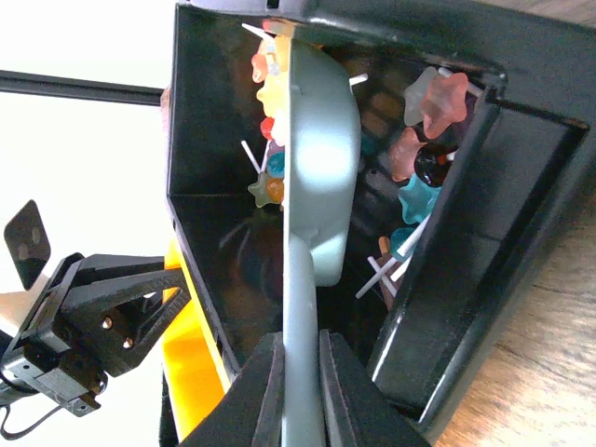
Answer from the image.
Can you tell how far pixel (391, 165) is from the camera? 15.8 centimetres from the camera.
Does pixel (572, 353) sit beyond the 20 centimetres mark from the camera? no
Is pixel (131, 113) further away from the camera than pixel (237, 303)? yes
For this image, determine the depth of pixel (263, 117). 22.1 centimetres or so.
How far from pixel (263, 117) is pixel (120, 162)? Around 58.1 centimetres, point to point.
